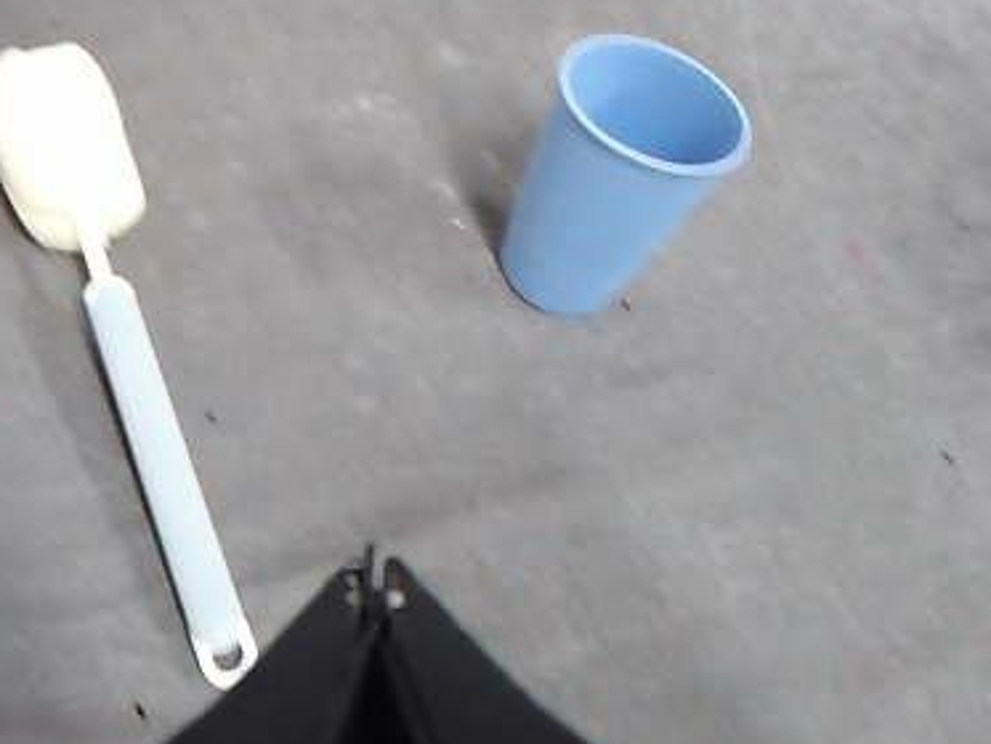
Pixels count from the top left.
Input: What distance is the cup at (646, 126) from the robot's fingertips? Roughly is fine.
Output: 0.43 metres
